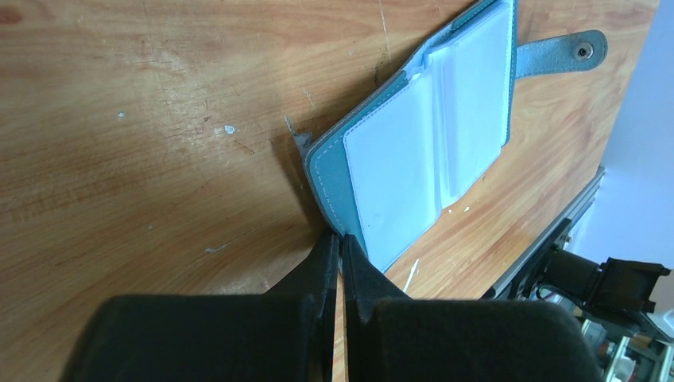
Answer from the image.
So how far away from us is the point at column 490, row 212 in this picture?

Somewhere near 28.8 cm.

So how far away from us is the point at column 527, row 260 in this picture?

Somewhere near 43.5 cm.

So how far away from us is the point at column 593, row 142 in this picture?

Somewhere near 48.9 cm.

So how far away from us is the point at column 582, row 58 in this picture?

Somewhere near 20.3 cm.

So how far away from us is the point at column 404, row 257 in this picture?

Somewhere near 20.9 cm.

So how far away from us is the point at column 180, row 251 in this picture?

Somewhere near 10.5 cm.

